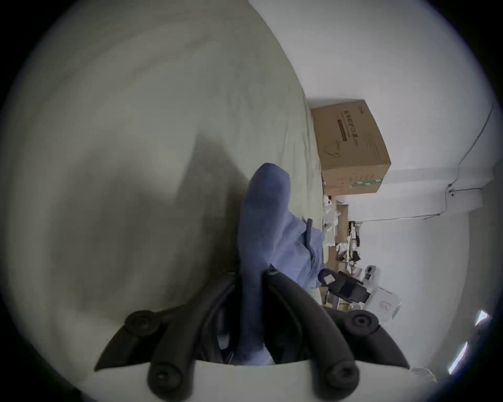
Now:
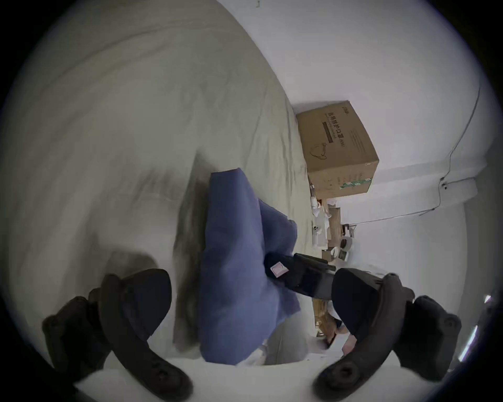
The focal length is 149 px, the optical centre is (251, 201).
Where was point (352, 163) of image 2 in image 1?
[365, 164]
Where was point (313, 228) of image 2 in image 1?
[324, 225]
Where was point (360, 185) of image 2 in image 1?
[370, 185]
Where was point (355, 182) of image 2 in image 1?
[366, 182]
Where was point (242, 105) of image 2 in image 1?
[275, 109]
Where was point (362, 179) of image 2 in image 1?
[373, 180]
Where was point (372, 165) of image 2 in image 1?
[384, 167]
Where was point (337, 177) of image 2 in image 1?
[349, 176]
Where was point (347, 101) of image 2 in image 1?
[363, 100]
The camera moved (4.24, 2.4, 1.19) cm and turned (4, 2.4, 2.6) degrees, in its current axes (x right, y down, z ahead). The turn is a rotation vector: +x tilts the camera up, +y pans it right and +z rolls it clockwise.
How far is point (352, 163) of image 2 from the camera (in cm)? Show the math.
Same point in image 1: (365, 164)
Lens distortion: too large to triangulate
Estimated depth ≈ 75.8 cm
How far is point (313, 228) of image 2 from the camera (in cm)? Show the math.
Same point in image 1: (324, 225)
Lens distortion: too large to triangulate
Estimated depth ≈ 79.8 cm
